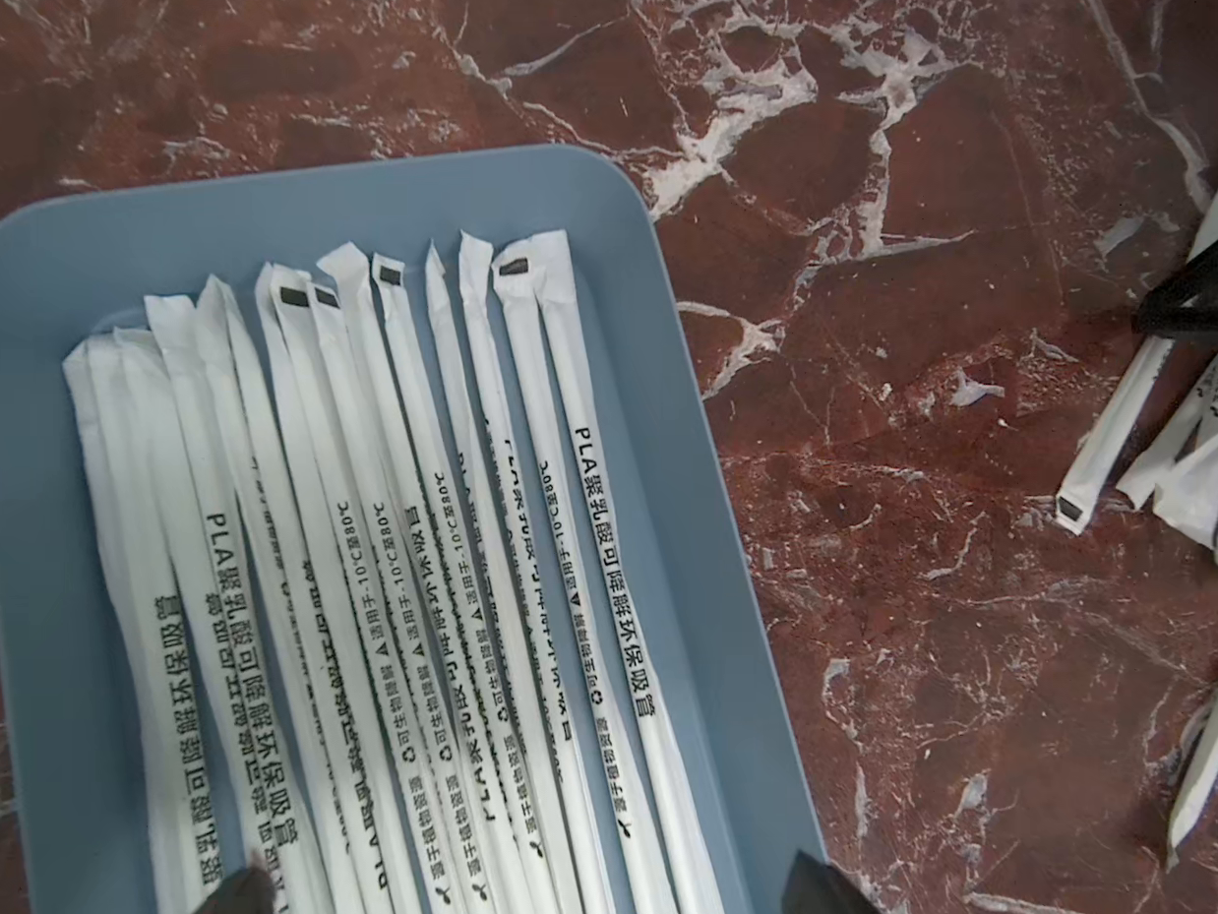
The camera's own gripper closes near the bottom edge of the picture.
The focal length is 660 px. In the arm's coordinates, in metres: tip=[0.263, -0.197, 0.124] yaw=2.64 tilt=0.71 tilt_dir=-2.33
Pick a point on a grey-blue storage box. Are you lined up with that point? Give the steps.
Grey-blue storage box: at (64, 266)
Going straight down, the gripper lands at: (458, 783)
Gap right in the picture ≈ -0.111 m
Gap up in the picture ≈ 0.131 m
Picture right, in the arm's axes = (cos(yaw), sin(yaw)) = (cos(2.64), sin(2.64)) = (-0.877, 0.481)
Picture up, in the arm's axes = (-sin(yaw), cos(yaw)) = (-0.481, -0.877)
Move = gap right × picture right + gap up × picture up = -0.111 × (-0.877, 0.481) + 0.131 × (-0.481, -0.877) = (0.034, -0.168) m
Target = tip + move = (0.263, -0.197) + (0.034, -0.168) = (0.297, -0.365) m
Length of the move = √(0.034² + (-0.168)²) = 0.171 m
Lined up (within 0.02 m)? 0.171 ≥ 0.02, so no
